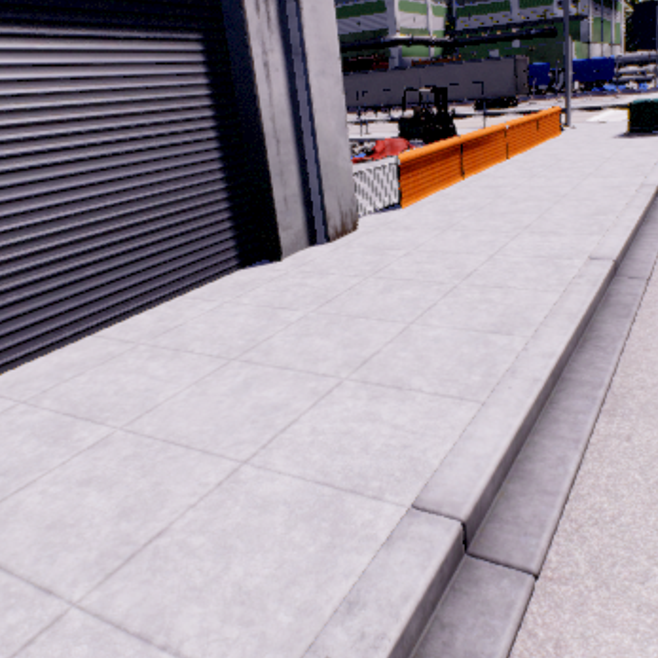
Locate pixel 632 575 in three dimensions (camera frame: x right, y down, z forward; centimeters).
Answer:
(163, 130, 321)

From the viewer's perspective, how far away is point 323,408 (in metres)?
4.81

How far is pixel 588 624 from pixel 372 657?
1.11m

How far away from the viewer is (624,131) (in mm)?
19907

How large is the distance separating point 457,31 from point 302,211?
68.6 metres

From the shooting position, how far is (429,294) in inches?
270

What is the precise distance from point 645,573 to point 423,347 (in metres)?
2.74

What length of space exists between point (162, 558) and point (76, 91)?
5040 millimetres

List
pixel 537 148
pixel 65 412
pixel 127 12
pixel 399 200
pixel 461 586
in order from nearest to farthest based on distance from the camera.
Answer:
1. pixel 461 586
2. pixel 65 412
3. pixel 127 12
4. pixel 399 200
5. pixel 537 148

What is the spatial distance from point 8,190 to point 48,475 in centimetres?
303

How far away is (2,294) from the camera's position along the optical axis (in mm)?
6252

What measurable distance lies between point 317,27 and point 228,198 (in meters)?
2.96

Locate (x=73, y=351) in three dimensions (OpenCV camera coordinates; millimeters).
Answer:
(-2574, 188, 6680)

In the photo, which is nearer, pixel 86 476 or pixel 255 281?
pixel 86 476

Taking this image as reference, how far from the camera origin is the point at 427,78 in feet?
142

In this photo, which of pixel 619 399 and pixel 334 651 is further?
pixel 619 399

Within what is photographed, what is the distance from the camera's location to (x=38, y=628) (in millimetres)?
3275

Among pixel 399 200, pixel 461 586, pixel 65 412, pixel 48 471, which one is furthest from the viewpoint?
pixel 399 200

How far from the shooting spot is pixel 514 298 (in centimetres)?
639

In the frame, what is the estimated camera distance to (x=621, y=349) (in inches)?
213

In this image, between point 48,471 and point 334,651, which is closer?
point 334,651

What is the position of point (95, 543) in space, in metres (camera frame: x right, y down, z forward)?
(-1.29, 1.18, 3.79)

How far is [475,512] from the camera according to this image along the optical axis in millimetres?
3546
